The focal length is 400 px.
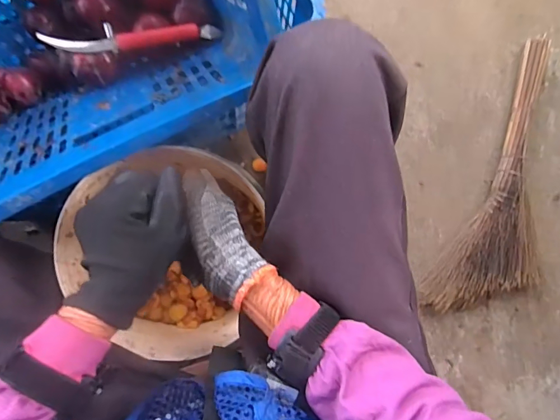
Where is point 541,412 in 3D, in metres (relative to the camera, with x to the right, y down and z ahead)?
(0.540, 0.418, 0.779)

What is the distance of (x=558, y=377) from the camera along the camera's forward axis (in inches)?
30.68

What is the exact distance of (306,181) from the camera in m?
0.327

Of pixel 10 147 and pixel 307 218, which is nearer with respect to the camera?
pixel 307 218

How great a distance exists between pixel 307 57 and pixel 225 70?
0.559 ft

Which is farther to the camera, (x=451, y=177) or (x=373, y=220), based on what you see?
(x=451, y=177)

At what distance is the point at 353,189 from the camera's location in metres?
0.324

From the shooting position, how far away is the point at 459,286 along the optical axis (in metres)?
0.738

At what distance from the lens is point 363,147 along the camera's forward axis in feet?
1.030

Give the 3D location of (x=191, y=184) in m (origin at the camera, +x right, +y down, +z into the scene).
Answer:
(-0.075, -0.022, 0.362)

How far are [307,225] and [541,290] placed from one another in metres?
0.692

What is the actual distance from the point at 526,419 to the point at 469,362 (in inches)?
6.63

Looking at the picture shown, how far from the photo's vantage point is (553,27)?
835 millimetres

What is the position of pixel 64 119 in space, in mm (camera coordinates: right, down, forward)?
(-245, -104, 495)

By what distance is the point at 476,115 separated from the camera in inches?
31.23

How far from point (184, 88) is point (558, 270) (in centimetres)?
81.5

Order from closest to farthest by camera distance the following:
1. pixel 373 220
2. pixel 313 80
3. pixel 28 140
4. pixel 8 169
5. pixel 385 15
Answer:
1. pixel 313 80
2. pixel 373 220
3. pixel 8 169
4. pixel 28 140
5. pixel 385 15

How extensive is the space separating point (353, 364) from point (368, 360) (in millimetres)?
18

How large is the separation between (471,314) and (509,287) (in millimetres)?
94

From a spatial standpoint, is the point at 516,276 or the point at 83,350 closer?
the point at 83,350

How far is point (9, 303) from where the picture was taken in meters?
0.423

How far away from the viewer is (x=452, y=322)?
30.73 inches

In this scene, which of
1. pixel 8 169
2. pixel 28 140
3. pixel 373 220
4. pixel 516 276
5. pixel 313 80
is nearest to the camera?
pixel 313 80
